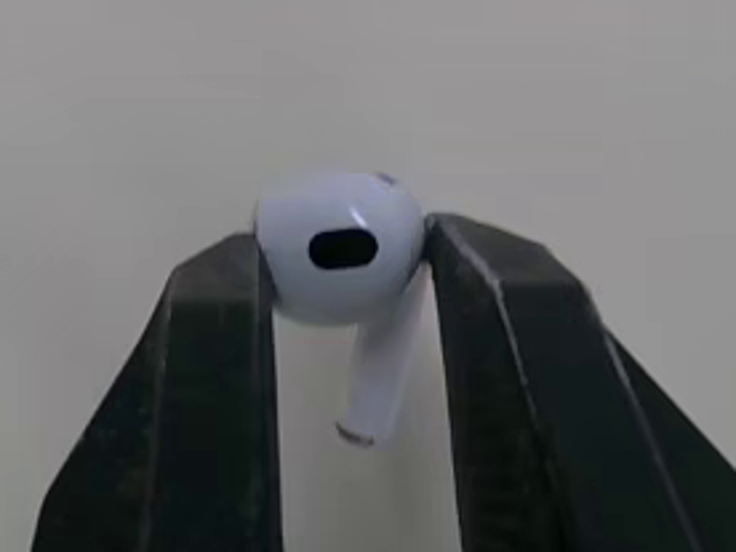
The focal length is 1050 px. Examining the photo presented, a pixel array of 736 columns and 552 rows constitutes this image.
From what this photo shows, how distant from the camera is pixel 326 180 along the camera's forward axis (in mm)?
101

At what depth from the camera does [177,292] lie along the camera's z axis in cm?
8.2

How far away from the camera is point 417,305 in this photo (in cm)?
10.6

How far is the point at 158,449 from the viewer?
6.8 centimetres

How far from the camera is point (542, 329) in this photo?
0.249 feet

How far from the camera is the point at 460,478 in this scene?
0.09 metres

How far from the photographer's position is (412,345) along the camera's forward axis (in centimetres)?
11.2

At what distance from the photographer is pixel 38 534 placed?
6.6 cm
